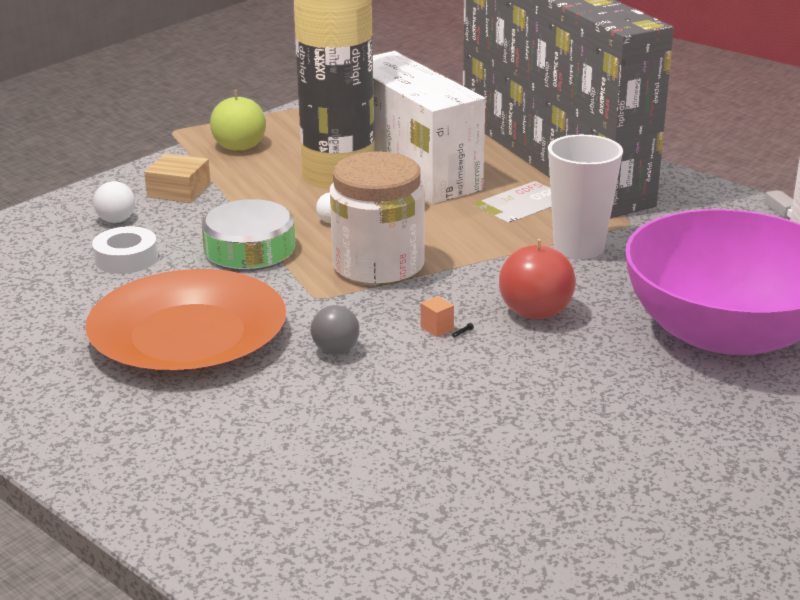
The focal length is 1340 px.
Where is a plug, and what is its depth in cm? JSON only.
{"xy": [779, 203], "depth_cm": 130.3}
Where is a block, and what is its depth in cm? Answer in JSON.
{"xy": [437, 316], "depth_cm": 110.4}
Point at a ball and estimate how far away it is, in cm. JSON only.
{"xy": [114, 202], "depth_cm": 127.9}
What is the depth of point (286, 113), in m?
1.547
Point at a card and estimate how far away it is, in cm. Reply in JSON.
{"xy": [518, 202], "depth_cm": 133.4}
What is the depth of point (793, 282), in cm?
113.8
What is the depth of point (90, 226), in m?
1.298
